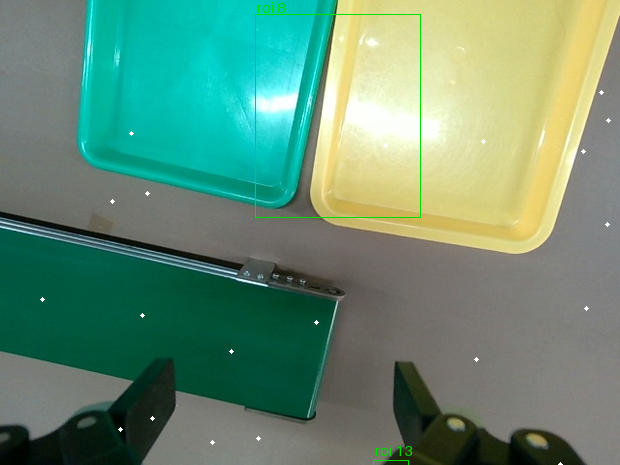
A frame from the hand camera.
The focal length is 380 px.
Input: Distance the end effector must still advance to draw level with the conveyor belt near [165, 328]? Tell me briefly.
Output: 24.2 centimetres or so.
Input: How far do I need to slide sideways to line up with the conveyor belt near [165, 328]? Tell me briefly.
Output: It's 14.9 centimetres to the left.
